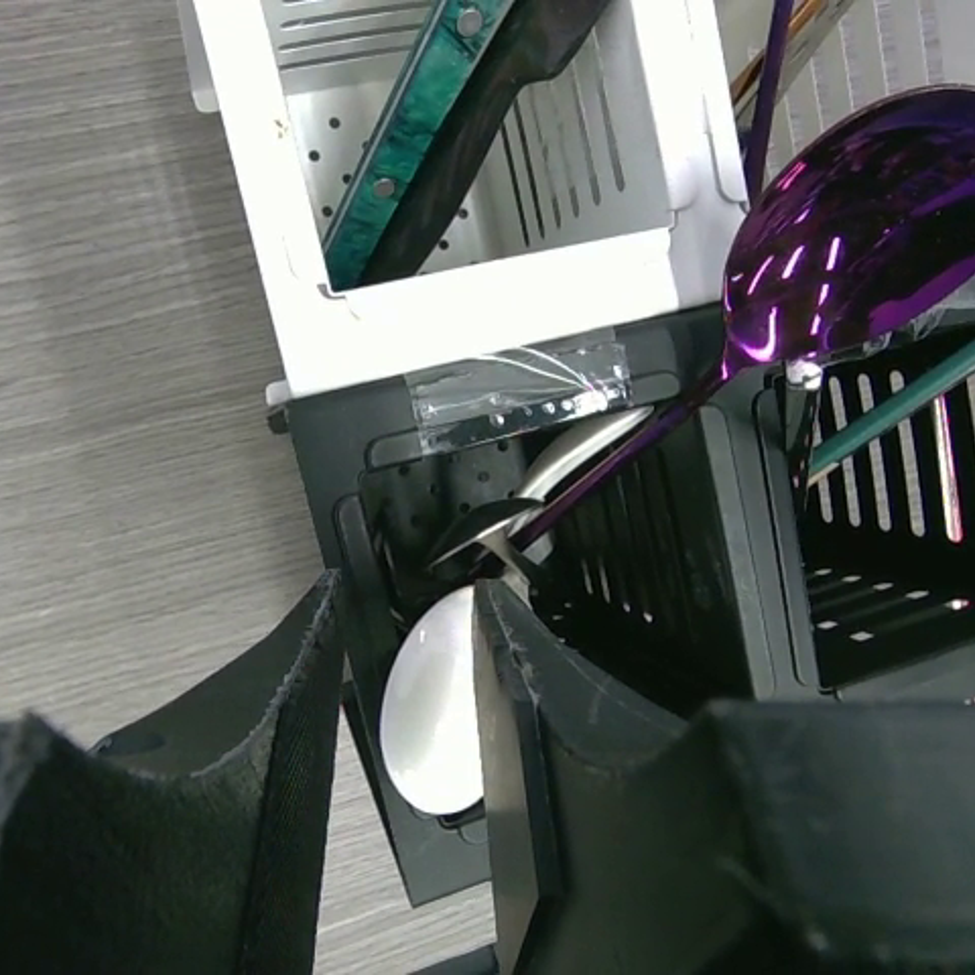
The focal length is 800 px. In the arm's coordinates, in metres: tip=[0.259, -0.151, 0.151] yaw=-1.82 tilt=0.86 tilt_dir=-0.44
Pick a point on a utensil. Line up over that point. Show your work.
Utensil: pixel (541, 35)
Spot straight below the gripper: (402, 580)
Error right in the picture ≈ 0.032 m
Error up in the picture ≈ 0.117 m
Picture right, in the arm's axes = (cos(yaw), sin(yaw)) = (cos(-1.82), sin(-1.82)) = (-0.247, -0.969)
Picture up, in the arm's axes = (-sin(yaw), cos(yaw)) = (0.969, -0.247)
Move = error right * picture right + error up * picture up = 0.032 * (-0.247, -0.969) + 0.117 * (0.969, -0.247) = (0.105, -0.060) m
New position = tip + move = (0.259, -0.151) + (0.105, -0.060) = (0.364, -0.211) m
Length of the move = sqrt(0.105^2 + (-0.060)^2) = 0.121 m
Lined up before moving (within 0.02 m)? 0.121 >= 0.02, so no
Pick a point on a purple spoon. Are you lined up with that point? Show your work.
Purple spoon: pixel (892, 208)
Spot straight below the gripper: (402, 580)
Error right in the picture ≈ 0.074 m
Error up in the picture ≈ 0.066 m
Picture right, in the arm's axes = (cos(yaw), sin(yaw)) = (cos(-1.82), sin(-1.82)) = (-0.247, -0.969)
Picture up, in the arm's axes = (-sin(yaw), cos(yaw)) = (0.969, -0.247)
Move = error right * picture right + error up * picture up = 0.074 * (-0.247, -0.969) + 0.066 * (0.969, -0.247) = (0.046, -0.088) m
New position = tip + move = (0.259, -0.151) + (0.046, -0.088) = (0.305, -0.239) m
Length of the move = sqrt(0.046^2 + (-0.088)^2) = 0.099 m
Lined up (within 0.02 m)? 0.099 >= 0.02, so no
